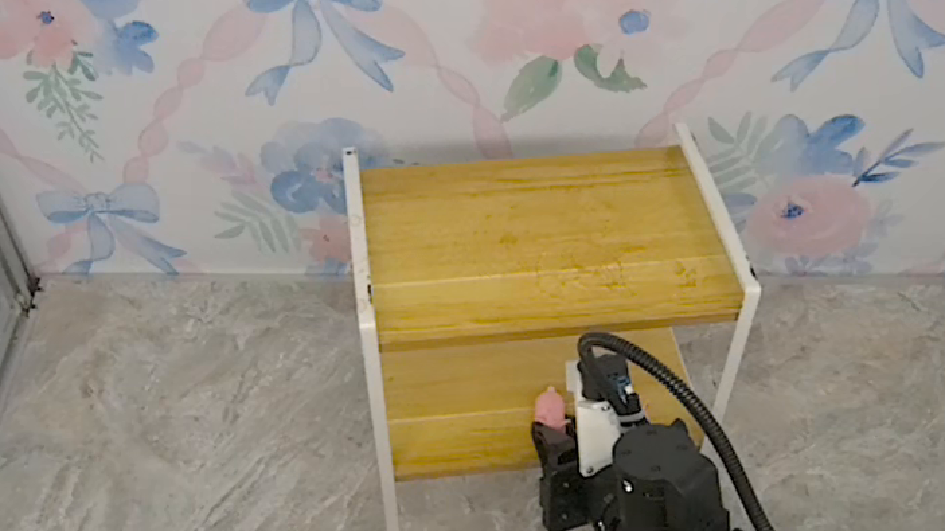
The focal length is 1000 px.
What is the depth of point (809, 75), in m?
1.047
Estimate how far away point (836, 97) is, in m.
1.062
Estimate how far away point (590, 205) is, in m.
0.822
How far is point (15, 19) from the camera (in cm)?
99.5
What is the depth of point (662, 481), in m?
0.663
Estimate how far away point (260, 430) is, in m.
1.090
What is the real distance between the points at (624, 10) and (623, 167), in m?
0.242
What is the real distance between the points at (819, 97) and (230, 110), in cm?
62.6
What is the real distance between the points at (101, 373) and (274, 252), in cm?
25.0
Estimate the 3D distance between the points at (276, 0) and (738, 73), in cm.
47.7
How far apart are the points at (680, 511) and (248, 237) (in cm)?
72.8
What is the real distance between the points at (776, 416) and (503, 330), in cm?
49.7
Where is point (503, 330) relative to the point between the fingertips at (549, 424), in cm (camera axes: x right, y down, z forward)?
-4.9, -7.5, -14.4
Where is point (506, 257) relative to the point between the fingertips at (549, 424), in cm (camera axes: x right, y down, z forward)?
-4.4, -13.4, -9.9
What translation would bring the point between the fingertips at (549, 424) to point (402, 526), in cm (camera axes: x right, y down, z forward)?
-13.4, 10.9, 13.5
